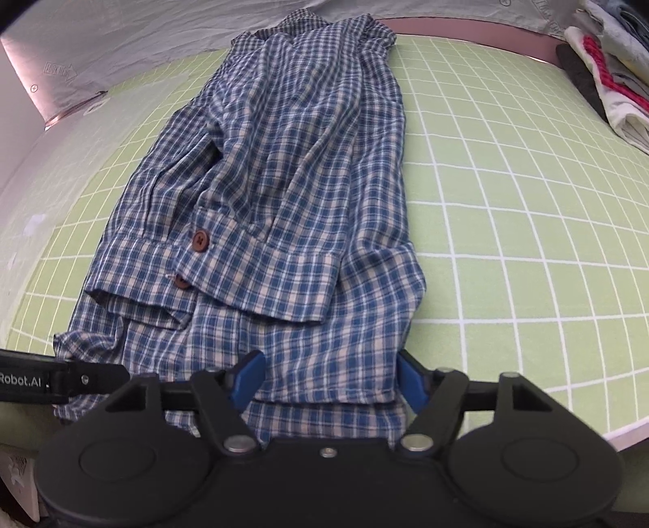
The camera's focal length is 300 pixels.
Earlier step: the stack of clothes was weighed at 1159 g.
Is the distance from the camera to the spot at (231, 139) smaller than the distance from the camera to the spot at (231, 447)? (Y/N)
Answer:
N
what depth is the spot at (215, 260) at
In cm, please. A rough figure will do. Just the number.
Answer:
17
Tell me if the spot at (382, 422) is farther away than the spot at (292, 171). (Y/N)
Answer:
N
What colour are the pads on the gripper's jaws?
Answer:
Blue
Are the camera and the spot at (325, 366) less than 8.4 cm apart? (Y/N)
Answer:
N
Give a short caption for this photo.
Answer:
Robot gripper over folded clothing
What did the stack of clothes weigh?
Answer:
1159 g
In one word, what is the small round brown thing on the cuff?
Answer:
Button
